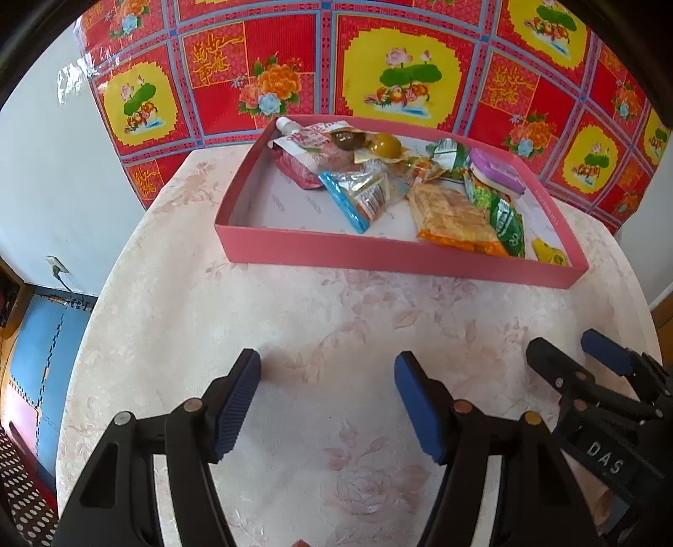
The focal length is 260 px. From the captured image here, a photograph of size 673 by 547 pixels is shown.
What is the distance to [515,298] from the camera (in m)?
0.147

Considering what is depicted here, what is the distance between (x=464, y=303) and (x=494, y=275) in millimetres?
31

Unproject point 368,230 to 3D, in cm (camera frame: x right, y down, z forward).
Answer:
(2.9, -3.9, 17.2)

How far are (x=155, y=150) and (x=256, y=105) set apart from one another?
152mm

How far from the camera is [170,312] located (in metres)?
0.135

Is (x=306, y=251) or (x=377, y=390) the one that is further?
(x=306, y=251)

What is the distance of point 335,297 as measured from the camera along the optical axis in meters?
0.146

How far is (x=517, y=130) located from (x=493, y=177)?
11.7 centimetres

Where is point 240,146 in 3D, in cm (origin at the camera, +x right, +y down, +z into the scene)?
(-9.4, -15.4, 24.2)

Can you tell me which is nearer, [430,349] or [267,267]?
[430,349]

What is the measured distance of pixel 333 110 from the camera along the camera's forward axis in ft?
0.709

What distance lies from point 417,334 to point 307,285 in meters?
0.069

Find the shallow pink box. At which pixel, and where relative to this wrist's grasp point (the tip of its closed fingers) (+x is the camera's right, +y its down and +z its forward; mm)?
[378,252], offset (29, -53, 7)

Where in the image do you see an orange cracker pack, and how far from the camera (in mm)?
(457, 220), 128 mm

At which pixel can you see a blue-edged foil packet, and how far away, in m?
(358, 197), 0.165 m

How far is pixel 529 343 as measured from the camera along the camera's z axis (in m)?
0.118

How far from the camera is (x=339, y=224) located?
0.571ft

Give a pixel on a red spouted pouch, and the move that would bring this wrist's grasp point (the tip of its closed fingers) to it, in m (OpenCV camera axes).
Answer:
[303, 147], offset (-0.018, -0.143, 0.049)

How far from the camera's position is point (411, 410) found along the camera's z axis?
9.1 cm

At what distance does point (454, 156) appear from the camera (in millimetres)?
195

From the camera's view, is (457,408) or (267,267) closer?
(457,408)
